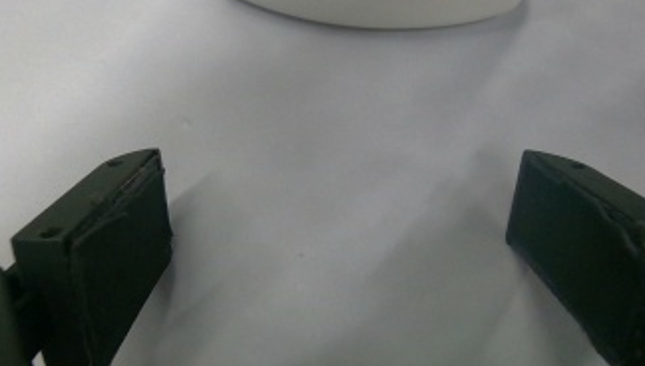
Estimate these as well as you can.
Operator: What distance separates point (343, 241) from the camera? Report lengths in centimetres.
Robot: ~10.3 centimetres.
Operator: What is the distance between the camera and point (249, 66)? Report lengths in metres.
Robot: ~0.123 metres.
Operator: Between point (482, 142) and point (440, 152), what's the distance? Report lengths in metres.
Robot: ~0.012 metres.
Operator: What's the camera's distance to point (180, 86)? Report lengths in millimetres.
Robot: ~120 millimetres.
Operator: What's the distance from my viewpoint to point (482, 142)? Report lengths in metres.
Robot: ~0.115 metres.
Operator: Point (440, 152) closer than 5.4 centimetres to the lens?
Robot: No.
